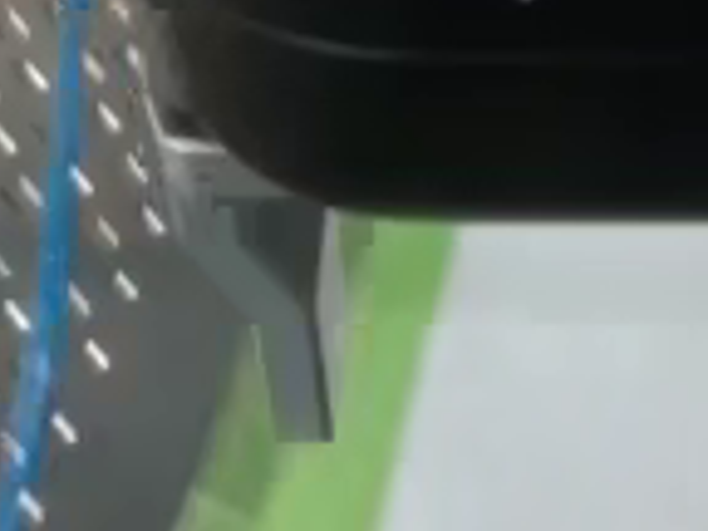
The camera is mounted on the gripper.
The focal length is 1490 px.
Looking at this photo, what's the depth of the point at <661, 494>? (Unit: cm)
Approx. 43.4 cm.
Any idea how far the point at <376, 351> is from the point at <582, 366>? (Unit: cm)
Approx. 7.2 cm.
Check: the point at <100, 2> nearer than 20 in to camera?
Yes.
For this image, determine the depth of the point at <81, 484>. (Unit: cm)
Approx. 34.2 cm.
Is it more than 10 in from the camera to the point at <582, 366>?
Yes.
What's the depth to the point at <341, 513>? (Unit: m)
Approx. 0.374 m.
